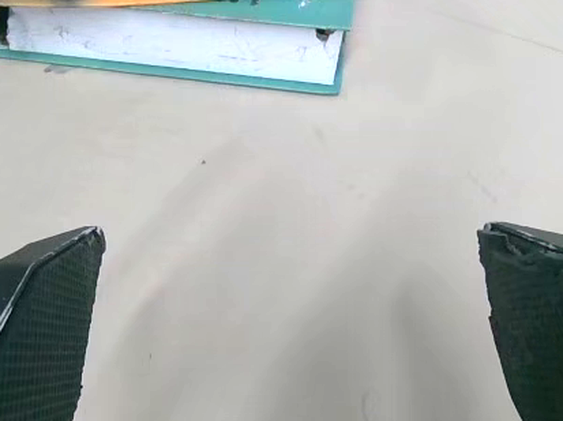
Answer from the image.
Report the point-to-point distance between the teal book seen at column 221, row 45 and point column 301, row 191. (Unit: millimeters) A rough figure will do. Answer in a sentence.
It comes to 73 millimeters.

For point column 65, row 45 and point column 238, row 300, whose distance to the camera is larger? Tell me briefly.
Looks like point column 65, row 45.

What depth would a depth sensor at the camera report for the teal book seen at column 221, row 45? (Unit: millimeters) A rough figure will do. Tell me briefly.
About 212 millimeters.

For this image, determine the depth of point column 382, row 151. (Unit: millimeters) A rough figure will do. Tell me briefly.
Roughly 200 millimeters.

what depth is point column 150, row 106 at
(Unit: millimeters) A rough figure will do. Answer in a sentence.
Its depth is about 209 millimeters.

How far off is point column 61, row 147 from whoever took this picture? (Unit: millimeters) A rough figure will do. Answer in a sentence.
It's about 194 millimeters away.

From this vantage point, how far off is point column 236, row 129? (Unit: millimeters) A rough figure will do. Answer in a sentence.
The depth is 204 millimeters.

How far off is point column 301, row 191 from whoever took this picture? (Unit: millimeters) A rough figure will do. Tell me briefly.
Looks like 185 millimeters.

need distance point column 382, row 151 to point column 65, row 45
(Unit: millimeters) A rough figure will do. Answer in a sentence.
I get 140 millimeters.

